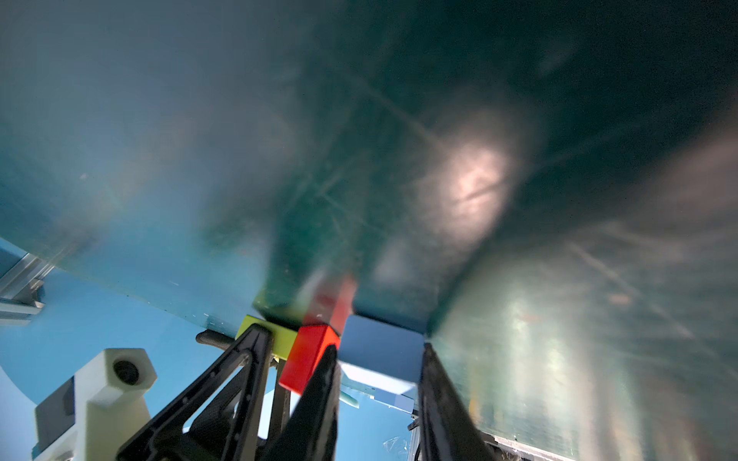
A helper must lay a rope straight from the camera to one object. Which requires the longest rope, the red wedge at (309, 355) or the light blue block at (381, 350)? Answer in JSON.
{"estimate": "the red wedge"}
First claim: the light blue block at (381, 350) is not nearer the camera than the red wedge at (309, 355). Second claim: the red wedge at (309, 355) is not nearer the camera than the light blue block at (381, 350). Which is accurate, the first claim or the second claim? Answer in JSON.
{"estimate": "the second claim"}
